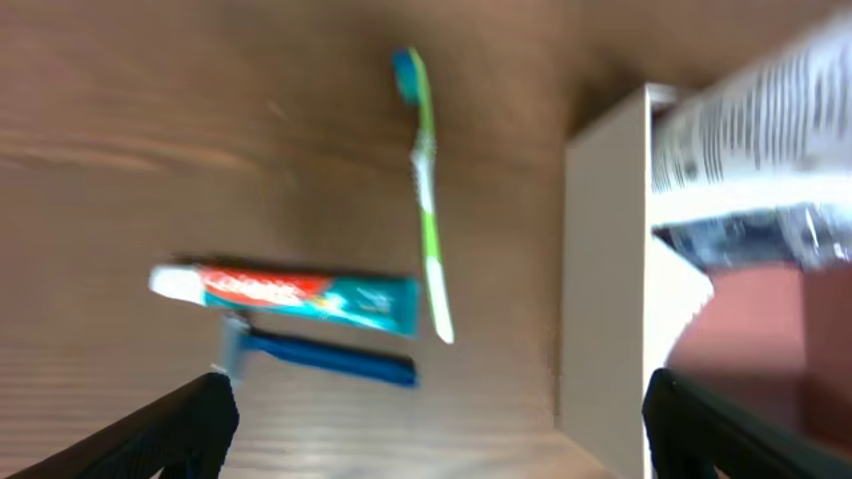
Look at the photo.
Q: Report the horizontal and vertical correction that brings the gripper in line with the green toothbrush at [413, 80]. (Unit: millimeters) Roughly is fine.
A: left by 10 millimetres and up by 42 millimetres
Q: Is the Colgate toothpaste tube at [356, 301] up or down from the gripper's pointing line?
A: down
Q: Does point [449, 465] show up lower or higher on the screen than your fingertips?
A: lower
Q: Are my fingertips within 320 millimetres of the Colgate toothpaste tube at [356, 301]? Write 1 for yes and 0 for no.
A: 1
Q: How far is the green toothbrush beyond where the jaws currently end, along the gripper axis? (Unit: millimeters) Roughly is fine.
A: about 229 millimetres
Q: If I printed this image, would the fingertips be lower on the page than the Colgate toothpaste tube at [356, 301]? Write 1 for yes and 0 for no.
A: 1
